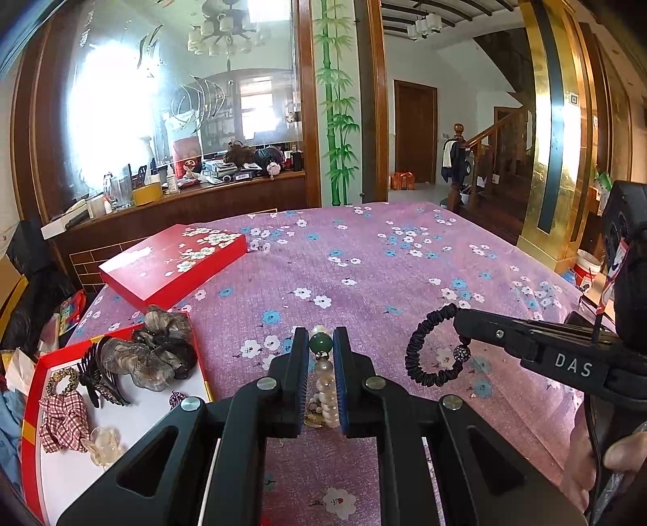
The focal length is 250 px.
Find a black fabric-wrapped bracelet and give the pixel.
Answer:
[433, 348]

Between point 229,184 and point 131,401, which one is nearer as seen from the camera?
point 131,401

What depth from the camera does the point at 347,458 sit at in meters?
0.150

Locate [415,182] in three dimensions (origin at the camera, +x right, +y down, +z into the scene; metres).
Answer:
(1.782, -1.676, 4.294)

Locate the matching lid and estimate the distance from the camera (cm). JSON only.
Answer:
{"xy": [174, 259], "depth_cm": 37.0}

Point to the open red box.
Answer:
[30,409]

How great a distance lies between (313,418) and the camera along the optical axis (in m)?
0.180

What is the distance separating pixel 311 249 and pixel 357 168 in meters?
0.620

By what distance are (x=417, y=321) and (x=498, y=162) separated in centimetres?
340.2

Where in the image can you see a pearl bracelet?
[328,384]

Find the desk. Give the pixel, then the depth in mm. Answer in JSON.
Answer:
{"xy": [364, 259], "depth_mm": 423}

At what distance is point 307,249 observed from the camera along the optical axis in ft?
1.523

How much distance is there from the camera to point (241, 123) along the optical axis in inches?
29.86

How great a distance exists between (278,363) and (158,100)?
1.072 meters

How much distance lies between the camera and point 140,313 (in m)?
0.301

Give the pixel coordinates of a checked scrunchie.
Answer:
(63, 417)

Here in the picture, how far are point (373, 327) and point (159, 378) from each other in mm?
232

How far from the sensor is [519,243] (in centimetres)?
151.1

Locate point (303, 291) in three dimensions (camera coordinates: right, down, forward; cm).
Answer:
(-2.6, 3.0, 34.6)

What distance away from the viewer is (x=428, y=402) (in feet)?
0.232

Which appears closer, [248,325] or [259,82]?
[248,325]

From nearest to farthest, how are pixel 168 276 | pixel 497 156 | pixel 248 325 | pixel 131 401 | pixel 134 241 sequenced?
pixel 131 401
pixel 248 325
pixel 168 276
pixel 134 241
pixel 497 156

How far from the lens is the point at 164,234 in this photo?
18.61 inches
